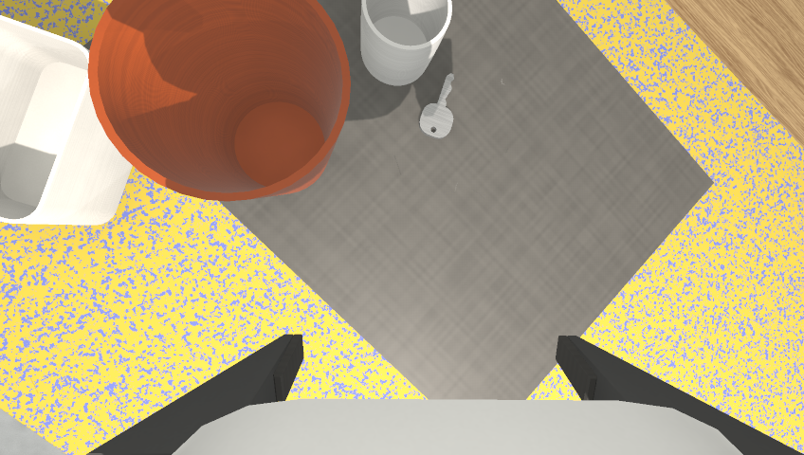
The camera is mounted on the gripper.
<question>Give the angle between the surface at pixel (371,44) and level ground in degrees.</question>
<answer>89</answer>
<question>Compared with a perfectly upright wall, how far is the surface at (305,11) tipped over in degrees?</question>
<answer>7</answer>
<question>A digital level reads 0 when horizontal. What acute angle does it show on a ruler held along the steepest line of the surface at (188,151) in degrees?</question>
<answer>83</answer>
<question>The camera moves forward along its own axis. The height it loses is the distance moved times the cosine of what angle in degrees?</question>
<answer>8</answer>
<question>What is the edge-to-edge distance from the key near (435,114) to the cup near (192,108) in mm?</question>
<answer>62</answer>
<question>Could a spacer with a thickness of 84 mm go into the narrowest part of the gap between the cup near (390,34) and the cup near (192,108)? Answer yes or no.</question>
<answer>no</answer>
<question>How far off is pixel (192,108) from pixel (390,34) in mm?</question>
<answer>136</answer>
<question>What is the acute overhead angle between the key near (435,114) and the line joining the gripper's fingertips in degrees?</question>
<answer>72</answer>
